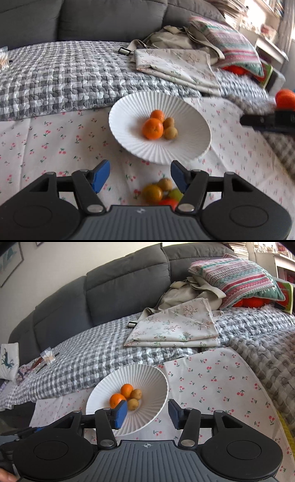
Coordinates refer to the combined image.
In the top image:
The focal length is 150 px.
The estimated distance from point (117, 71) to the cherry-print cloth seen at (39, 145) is 11.1 in.
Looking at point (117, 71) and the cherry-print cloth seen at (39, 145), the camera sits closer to the cherry-print cloth seen at (39, 145).
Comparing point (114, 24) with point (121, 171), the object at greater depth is point (114, 24).
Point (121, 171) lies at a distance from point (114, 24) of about 28.9 in.
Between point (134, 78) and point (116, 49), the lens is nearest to point (134, 78).
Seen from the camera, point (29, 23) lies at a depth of 20.1 in.
